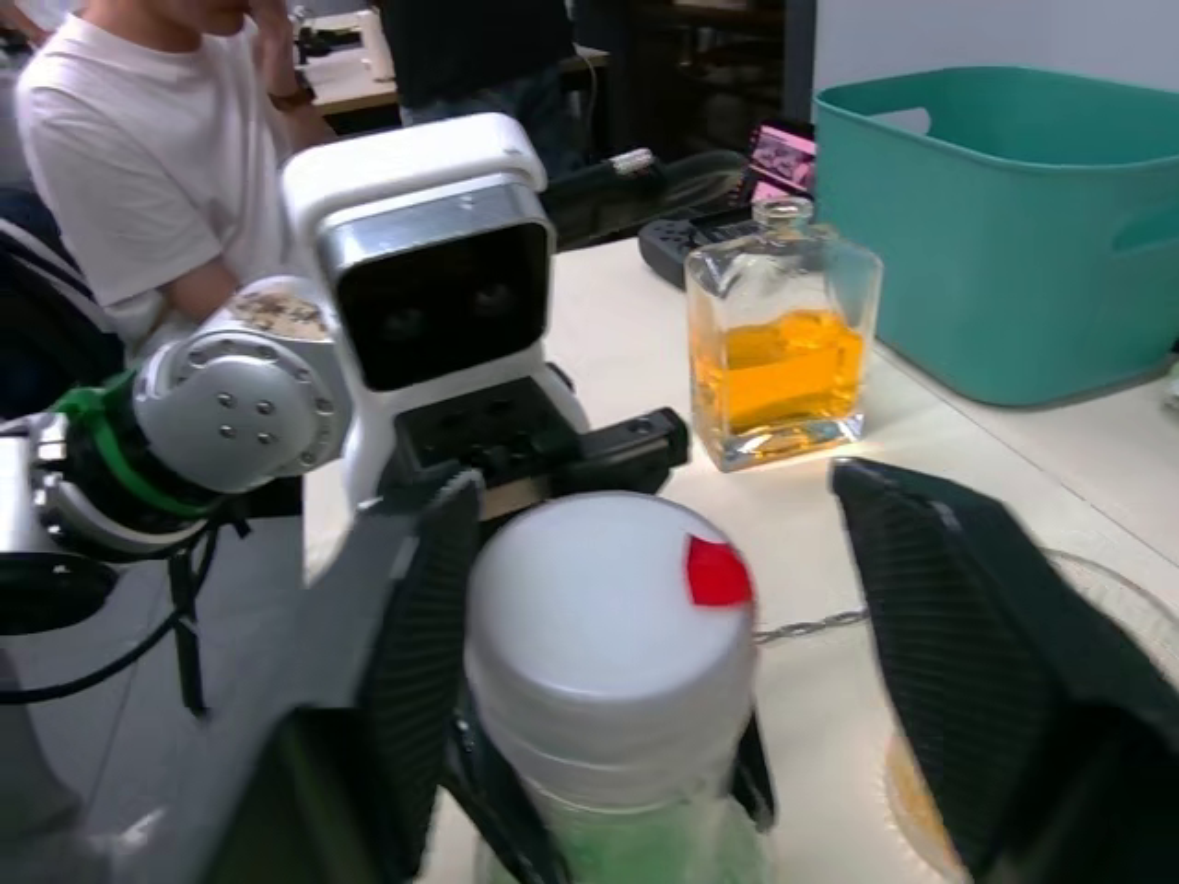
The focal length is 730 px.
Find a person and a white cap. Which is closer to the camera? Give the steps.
Person: pixel (128, 148), depth: about 82.0 cm
White cap: pixel (610, 636), depth: about 9.1 cm
Compare the depths: 9.1 < 82.0
Closer to the camera: white cap
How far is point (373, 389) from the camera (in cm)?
14.2
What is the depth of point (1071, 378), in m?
0.41
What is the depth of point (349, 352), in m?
0.13
